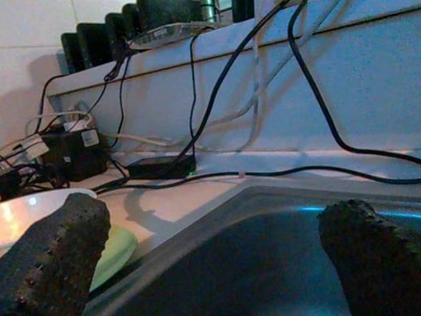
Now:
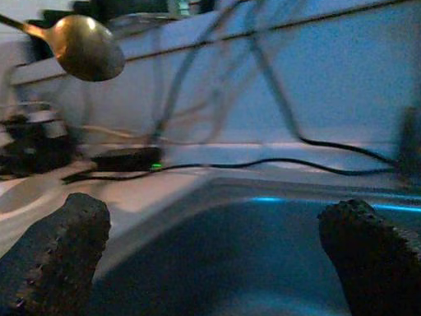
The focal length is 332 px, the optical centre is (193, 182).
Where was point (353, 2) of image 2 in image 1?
[401, 4]
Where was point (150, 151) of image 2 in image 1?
[184, 158]
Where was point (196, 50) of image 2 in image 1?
[232, 58]
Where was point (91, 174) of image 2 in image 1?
[126, 183]
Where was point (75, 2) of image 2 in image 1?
[108, 15]
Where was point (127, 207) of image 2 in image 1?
[162, 216]
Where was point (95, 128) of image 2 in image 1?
[129, 137]
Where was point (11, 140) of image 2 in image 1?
[48, 149]
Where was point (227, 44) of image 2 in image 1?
[263, 51]
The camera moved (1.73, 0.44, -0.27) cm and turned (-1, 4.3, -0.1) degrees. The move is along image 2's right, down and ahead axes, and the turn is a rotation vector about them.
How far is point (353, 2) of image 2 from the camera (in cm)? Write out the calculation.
In image 1: (401, 4)
Lens distortion: small
Without the rotation = (401, 4) rotated by (1, -4.3, 0.1) degrees = (370, 5)
Disparity in x = 370 − 353 = 17 px
Pixels from centre = 370 − 193 = 177 px
Depth = (focal length × move right − pixels from centre × move ahead) / disparity = (332 × 1.73 − 177 × (-0.27)) / 17 = (574.36 − (-47.79)) / 17 = 622.15 / 17 = 36.6 cm
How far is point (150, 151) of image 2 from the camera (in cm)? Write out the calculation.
In image 1: (184, 158)
Lens distortion: small
Without the rotation = (184, 158) rotated by (1, -4.3, 0.1) degrees = (159, 152)
Disparity in x = 159 − 150 = 9 px, too small to triangulate
Depth by eye ≈ 60.2 cm
